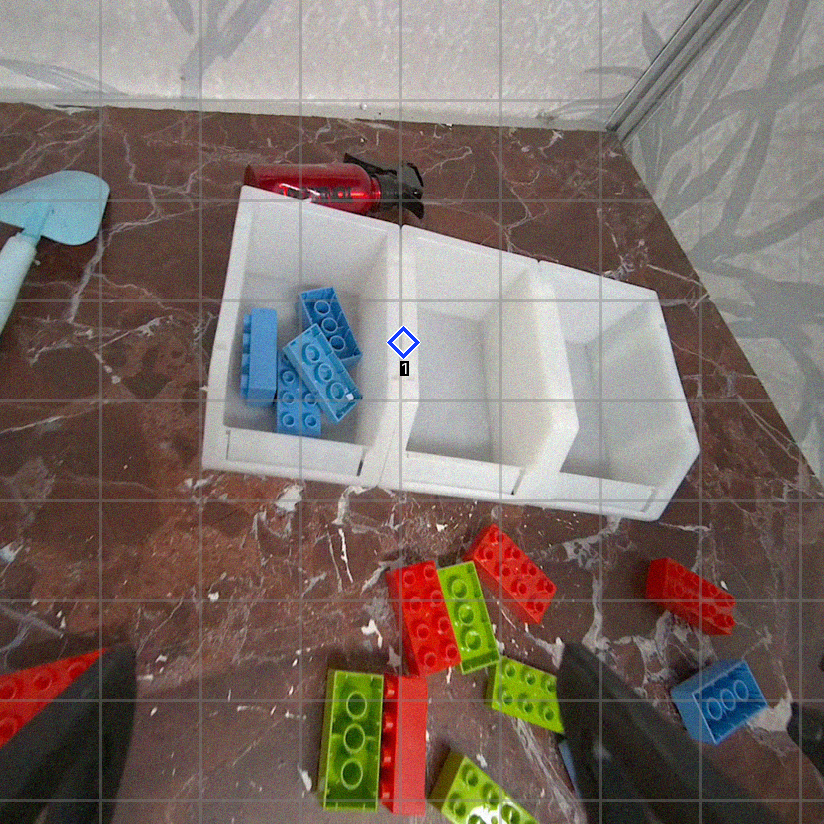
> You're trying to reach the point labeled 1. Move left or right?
right
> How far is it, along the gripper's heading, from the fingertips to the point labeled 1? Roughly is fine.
approx. 24 centimetres
